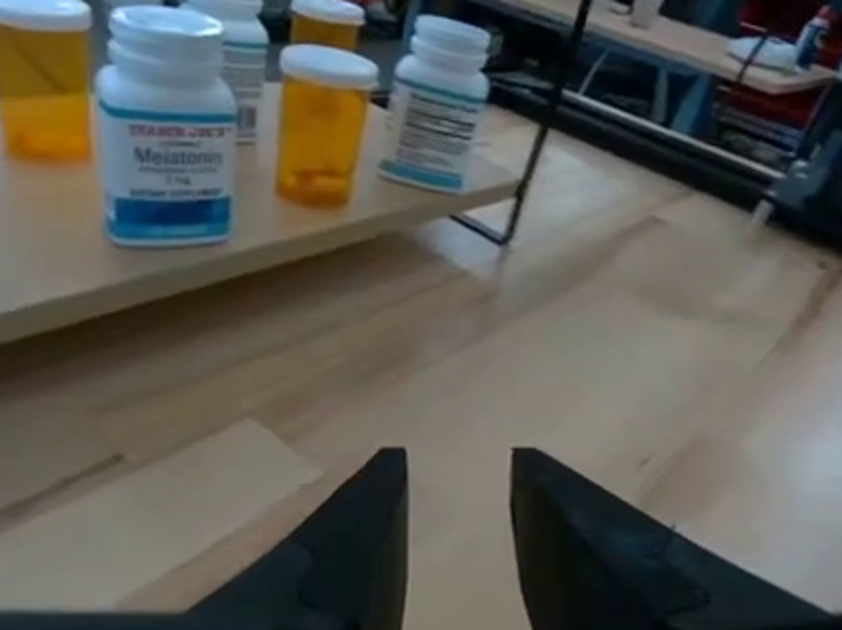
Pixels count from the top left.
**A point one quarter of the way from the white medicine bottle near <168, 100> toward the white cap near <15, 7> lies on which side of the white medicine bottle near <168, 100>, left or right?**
Left

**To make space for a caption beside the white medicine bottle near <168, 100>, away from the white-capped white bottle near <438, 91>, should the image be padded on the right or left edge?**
Left

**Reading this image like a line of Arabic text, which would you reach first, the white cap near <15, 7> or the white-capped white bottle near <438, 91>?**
The white-capped white bottle

